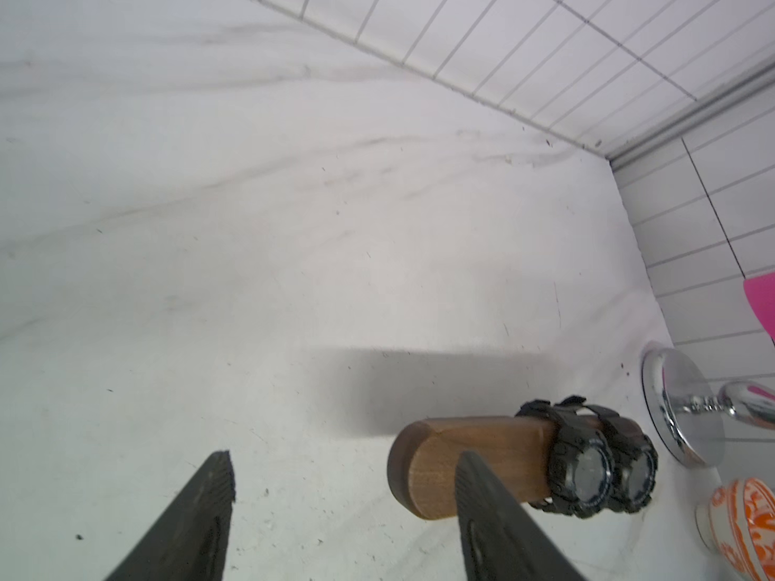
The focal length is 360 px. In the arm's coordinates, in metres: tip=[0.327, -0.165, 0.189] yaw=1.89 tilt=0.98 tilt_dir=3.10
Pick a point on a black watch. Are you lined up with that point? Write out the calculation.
Black watch: at (581, 463)
Spot straight below the gripper: (215, 449)
Offset right in the picture ≈ 0.225 m
Offset up in the picture ≈ -0.008 m
Picture right, in the arm's axes = (cos(yaw), sin(yaw)) = (cos(1.89), sin(1.89)) = (-0.314, 0.949)
Picture up, in the arm's axes = (-sin(yaw), cos(yaw)) = (-0.949, -0.314)
Move = offset right * picture right + offset up * picture up = 0.225 * (-0.314, 0.949) + (-0.008) * (-0.949, -0.314) = (-0.063, 0.216) m
Goal = tip + move = (0.327, -0.165) + (-0.063, 0.216) = (0.264, 0.051) m
Length of the move = sqrt((-0.063)^2 + 0.216^2) = 0.225 m
Lined up (within 0.02 m)? 0.225 >= 0.02, so no
